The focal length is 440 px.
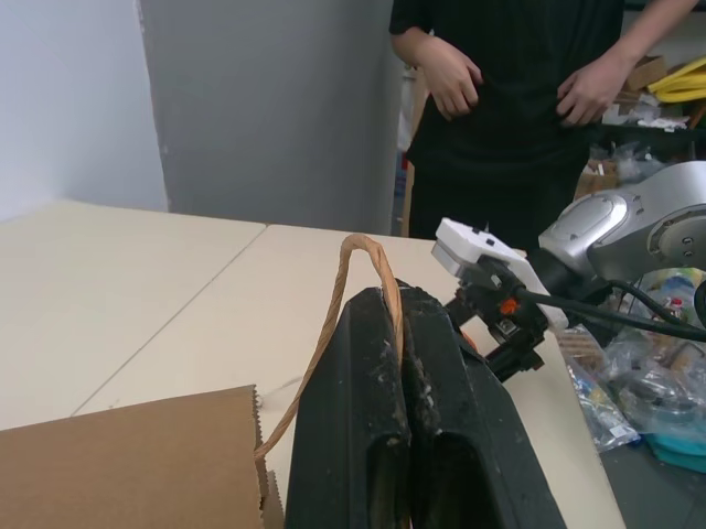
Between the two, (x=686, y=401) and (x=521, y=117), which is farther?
(x=686, y=401)

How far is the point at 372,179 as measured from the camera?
1.00 metres

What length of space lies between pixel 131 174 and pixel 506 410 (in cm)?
93.3

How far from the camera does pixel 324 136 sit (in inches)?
36.78

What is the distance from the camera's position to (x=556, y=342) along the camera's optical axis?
0.39 meters

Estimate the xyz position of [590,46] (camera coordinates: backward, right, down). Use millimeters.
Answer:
(-740, 408, -378)

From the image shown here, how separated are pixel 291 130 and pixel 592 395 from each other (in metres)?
0.98

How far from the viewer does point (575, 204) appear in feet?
1.04

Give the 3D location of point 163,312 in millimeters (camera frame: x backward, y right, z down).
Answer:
(-437, -190, 47)

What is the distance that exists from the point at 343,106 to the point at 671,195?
0.75 meters

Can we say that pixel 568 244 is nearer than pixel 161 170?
Yes

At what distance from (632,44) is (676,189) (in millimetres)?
619

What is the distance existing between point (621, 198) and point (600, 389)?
1030 millimetres

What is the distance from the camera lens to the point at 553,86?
0.74 metres

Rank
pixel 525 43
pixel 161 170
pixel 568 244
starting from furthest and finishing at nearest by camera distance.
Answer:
pixel 161 170, pixel 525 43, pixel 568 244

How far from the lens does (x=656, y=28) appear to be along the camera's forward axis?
2.352ft

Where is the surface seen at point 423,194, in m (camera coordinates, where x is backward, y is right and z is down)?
(-0.888, 0.143, -0.146)

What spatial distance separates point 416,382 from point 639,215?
274mm

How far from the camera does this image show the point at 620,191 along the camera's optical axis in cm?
29.6

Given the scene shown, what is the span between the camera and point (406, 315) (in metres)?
0.07

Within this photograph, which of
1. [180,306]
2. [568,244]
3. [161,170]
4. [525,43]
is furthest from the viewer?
[161,170]

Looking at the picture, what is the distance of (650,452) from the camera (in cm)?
99.9
